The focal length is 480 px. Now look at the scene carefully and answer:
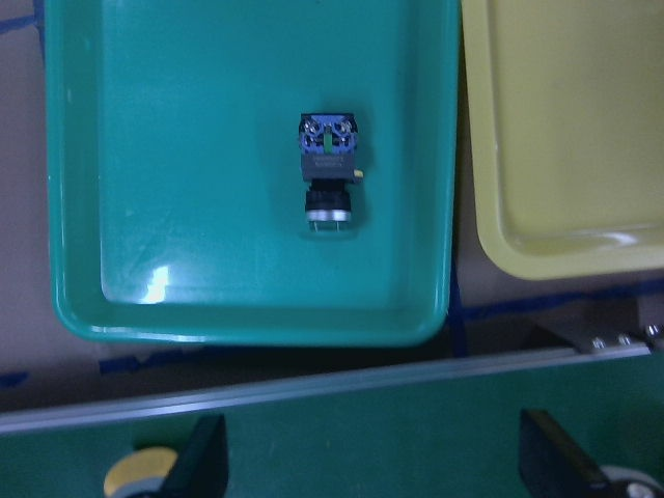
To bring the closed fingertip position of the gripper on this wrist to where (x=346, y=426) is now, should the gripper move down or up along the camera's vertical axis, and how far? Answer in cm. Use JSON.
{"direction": "down", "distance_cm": 4.1}

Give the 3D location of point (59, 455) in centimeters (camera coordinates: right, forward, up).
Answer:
(-15.4, 26.9, -11.6)

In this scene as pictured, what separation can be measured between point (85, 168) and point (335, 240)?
169mm

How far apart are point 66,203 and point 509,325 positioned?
0.302m

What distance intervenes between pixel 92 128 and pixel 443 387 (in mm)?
272

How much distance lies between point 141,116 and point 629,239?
1.076 ft

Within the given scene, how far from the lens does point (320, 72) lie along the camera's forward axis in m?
0.314

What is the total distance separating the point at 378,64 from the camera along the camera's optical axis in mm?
313

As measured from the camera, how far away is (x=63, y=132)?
30.0cm

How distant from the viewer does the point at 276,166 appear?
32.0 cm

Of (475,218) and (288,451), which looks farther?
(475,218)

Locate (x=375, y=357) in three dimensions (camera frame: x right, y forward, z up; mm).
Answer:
(28, 334, -75)

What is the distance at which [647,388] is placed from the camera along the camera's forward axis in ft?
0.860

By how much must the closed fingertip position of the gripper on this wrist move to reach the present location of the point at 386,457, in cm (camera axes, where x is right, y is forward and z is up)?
(1.7, 10.8, -5.8)

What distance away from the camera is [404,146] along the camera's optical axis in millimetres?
318

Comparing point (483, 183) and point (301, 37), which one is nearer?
point (483, 183)

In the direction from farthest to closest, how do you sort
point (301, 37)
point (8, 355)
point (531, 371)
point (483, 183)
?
point (8, 355) → point (301, 37) → point (483, 183) → point (531, 371)

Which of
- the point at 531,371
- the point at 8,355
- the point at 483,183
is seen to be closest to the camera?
the point at 531,371

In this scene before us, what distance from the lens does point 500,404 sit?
26.4 centimetres

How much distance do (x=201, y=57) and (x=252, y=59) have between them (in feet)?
0.109

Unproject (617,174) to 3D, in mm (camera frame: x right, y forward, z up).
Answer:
(188, 319, 49)

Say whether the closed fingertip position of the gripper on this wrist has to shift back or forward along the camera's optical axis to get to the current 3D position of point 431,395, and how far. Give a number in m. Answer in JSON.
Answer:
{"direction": "forward", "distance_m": 0.104}

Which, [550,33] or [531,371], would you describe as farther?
[550,33]

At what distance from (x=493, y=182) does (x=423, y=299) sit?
0.085 m

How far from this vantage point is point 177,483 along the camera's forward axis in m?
0.110

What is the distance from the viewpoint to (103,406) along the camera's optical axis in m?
0.281

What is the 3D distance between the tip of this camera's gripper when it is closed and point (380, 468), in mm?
127
